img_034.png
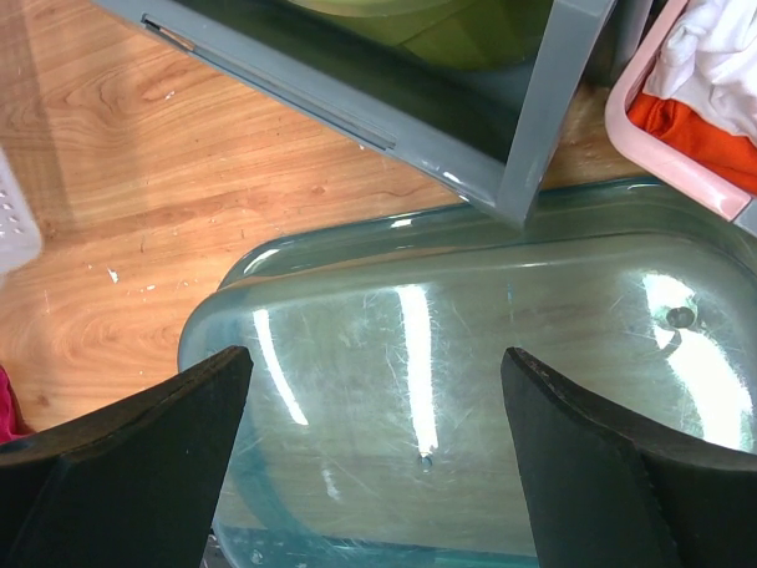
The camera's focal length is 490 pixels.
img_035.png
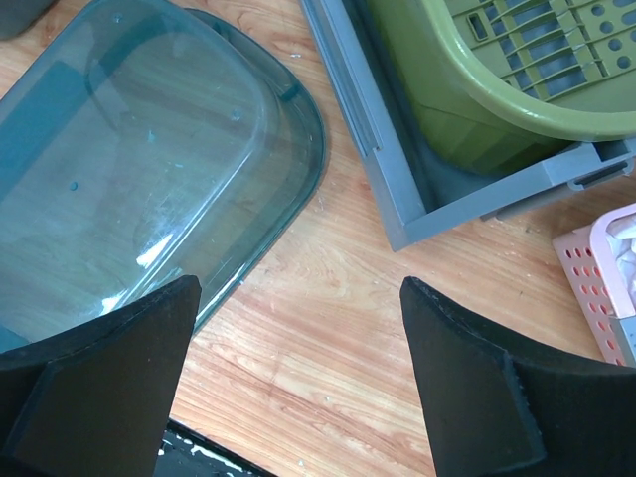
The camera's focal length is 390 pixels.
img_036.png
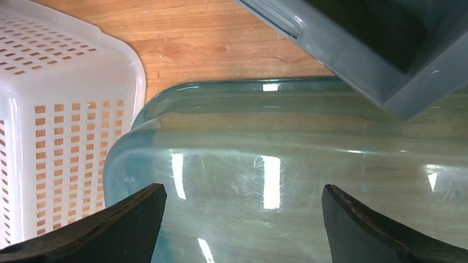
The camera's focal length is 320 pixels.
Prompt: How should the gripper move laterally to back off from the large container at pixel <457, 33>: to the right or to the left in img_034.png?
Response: left

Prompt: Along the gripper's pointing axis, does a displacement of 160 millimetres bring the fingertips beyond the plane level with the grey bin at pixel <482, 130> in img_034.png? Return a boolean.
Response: true

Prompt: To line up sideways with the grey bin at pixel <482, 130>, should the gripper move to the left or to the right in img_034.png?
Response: right

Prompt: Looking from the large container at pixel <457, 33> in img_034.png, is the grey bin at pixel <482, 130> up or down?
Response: down

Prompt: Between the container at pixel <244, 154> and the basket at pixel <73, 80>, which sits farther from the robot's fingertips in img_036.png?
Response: the basket

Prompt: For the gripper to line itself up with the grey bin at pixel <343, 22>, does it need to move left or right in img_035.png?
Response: right

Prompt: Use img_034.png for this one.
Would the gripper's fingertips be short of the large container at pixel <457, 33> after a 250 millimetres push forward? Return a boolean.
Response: false

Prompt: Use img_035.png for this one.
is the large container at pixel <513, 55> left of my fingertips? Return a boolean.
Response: false

